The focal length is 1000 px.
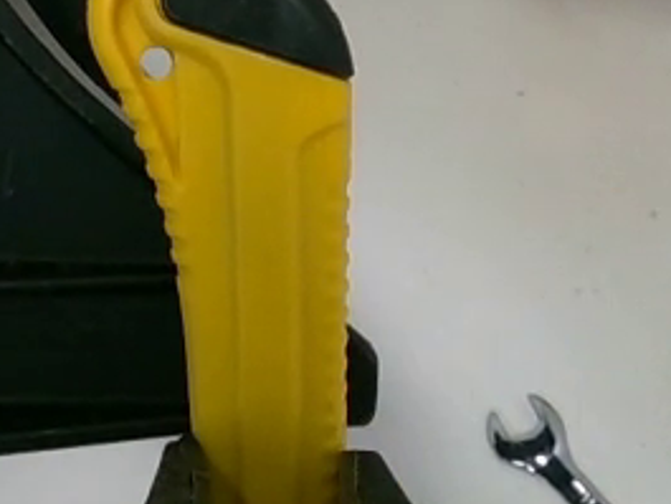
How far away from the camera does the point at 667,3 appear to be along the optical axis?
467 mm

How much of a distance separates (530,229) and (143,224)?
0.313 meters

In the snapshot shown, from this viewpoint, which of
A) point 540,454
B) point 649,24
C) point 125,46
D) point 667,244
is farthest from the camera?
point 649,24

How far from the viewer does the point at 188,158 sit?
0.425 feet

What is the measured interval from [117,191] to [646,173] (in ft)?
1.099

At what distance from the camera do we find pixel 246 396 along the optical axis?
0.139 m

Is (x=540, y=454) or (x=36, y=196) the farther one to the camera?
(x=540, y=454)

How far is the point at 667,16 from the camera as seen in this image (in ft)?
1.521

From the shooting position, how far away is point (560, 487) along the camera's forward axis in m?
0.382

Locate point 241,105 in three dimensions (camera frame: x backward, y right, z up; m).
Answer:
(-0.128, -0.012, 0.019)

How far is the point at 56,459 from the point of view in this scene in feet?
1.453

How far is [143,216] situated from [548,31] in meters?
0.370

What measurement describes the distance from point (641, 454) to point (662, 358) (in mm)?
40

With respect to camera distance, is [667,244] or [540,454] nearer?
[540,454]

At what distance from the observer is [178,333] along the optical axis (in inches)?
5.72

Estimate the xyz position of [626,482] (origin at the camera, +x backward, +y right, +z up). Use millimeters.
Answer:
(-378, 111, -88)

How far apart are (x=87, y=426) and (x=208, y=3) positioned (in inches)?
2.44

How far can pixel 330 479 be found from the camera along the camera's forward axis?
5.67 inches

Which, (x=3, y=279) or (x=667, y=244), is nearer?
(x=3, y=279)

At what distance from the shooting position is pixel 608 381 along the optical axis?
39.7cm

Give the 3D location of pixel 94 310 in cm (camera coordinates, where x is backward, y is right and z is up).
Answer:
(-14.3, -3.5, -0.8)

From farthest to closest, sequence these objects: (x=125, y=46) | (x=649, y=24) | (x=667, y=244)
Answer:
1. (x=649, y=24)
2. (x=667, y=244)
3. (x=125, y=46)

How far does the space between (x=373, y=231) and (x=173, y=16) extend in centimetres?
33.1
